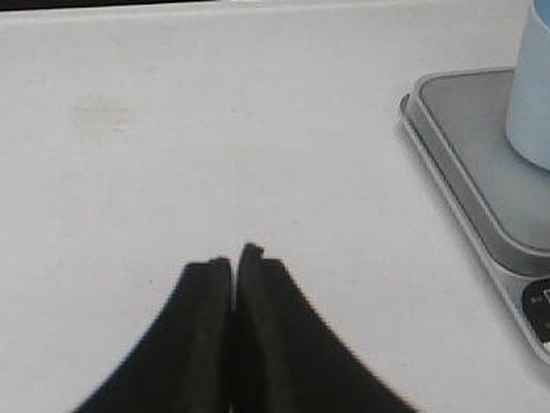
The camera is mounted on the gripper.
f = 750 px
<question>From where this photo was taken, how far away is the point at x=122, y=390?</question>
<answer>8.1 centimetres.</answer>
<question>19 centimetres — is the point at x=54, y=108 closer than that to the camera? Return a boolean.</question>
<answer>False</answer>
<question>Is the point at x=0, y=279 out past 20 centimetres from the camera? Return a boolean.</question>
<answer>True</answer>
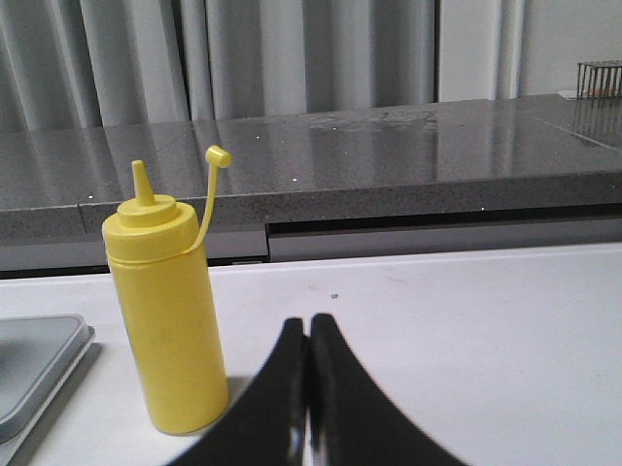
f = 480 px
<question>From where this photo was taken, how far away is the point at x=410, y=287?</question>
<answer>53.2 centimetres.</answer>
<question>200 centimetres — is the point at x=578, y=95 closer than that to the camera? Return a boolean.</question>
<answer>True</answer>
<question>Is the point at x=348, y=221 out past 50 centimetres from the camera? Return a boolean.</question>
<answer>True</answer>
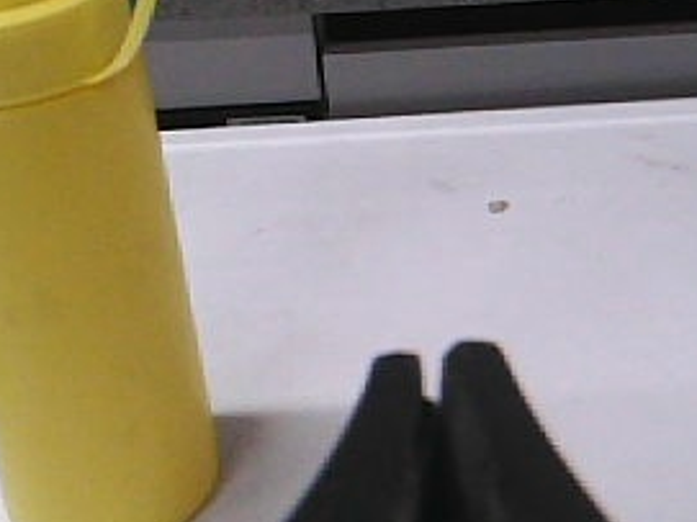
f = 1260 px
<question>From where this photo was taken, how far away is the bottle seen at x=45, y=258?</question>
<answer>32.4 centimetres.</answer>
<question>100 centimetres — is the point at x=325, y=60 closer than that to the camera? Return a boolean.</question>
<answer>True</answer>
<question>Is the point at x=680, y=497 out past 80 centimetres from the camera? Return a boolean.</question>
<answer>False</answer>
